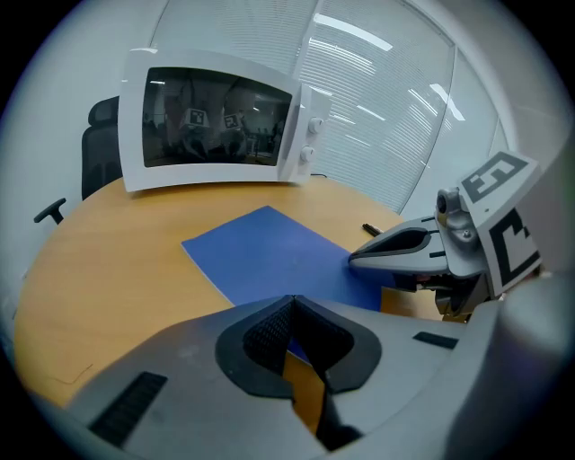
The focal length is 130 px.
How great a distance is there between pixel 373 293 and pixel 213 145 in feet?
1.108

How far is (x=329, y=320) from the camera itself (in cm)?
6.7

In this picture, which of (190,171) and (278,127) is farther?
(278,127)

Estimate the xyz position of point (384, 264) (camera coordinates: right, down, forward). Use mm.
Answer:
(92, 34, 113)

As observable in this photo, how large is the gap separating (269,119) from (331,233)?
256mm

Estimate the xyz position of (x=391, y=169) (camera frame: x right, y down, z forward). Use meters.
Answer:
(0.729, -0.430, 0.784)

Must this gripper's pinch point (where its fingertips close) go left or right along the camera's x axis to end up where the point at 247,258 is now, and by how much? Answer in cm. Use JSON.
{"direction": "left", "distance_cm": 5.2}

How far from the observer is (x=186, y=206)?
0.190m

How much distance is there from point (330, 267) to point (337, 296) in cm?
3.6

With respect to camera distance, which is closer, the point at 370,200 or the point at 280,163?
the point at 280,163

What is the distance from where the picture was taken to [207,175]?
0.233 meters

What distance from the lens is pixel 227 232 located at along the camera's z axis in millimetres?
166

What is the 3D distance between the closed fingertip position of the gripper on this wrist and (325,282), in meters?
0.047

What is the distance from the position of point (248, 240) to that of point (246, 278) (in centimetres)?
5.6

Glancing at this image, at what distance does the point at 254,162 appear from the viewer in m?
0.275

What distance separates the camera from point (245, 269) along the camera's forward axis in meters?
0.129

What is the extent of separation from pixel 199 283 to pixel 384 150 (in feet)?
3.613

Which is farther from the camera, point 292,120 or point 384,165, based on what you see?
point 384,165

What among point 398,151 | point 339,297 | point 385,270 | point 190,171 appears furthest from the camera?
point 398,151

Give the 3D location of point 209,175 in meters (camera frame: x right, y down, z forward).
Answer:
(-0.156, -0.107, 0.237)

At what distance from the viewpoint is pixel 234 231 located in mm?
171

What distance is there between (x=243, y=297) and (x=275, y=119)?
318 millimetres

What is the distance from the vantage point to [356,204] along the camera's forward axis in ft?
1.372

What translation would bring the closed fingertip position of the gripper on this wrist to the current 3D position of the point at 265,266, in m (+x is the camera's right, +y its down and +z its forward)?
(-0.032, -0.015, 0.028)

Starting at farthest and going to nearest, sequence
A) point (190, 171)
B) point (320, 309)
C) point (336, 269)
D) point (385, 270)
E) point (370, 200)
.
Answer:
point (370, 200), point (190, 171), point (336, 269), point (385, 270), point (320, 309)

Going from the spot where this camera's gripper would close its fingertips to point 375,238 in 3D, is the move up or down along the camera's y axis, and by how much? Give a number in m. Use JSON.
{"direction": "up", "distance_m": 0.042}

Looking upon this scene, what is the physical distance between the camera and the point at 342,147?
28.64 inches
